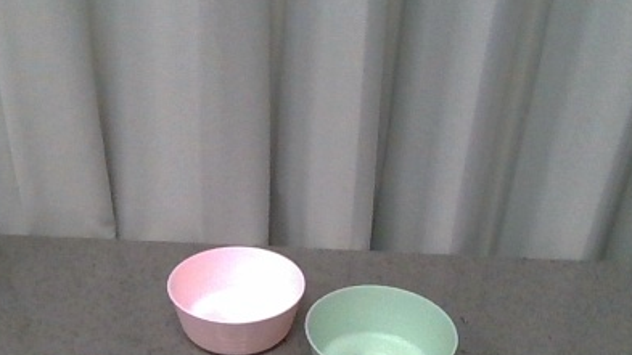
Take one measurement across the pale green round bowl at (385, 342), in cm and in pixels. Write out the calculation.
True size ≈ 11.4 cm
Edges: (312, 349), (455, 349)
Apparent size = 455 - 312 = 143 px
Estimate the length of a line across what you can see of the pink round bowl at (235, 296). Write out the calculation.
True size ≈ 11.2 cm
Edges: (172, 301), (298, 301)
Apparent size = 298 - 172 = 126 px
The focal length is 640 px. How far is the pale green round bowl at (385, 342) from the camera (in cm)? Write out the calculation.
Distance from the camera = focal length · true size / apparent size = 640 · 11.4 / 143 = 51.0 cm
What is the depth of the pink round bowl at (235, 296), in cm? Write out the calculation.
Distance from the camera = focal length · true size / apparent size = 640 · 11.2 / 126 = 56.9 cm
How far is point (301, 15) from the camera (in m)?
0.60
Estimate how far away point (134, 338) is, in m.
0.57
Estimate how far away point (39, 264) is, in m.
0.68
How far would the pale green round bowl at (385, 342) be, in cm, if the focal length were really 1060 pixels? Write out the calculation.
Distance from the camera = focal length · true size / apparent size = 1060 · 11.4 / 143 = 84.5 cm
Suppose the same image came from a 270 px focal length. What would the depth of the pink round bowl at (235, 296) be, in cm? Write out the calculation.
Distance from the camera = focal length · true size / apparent size = 270 · 11.2 / 126 = 24.0 cm
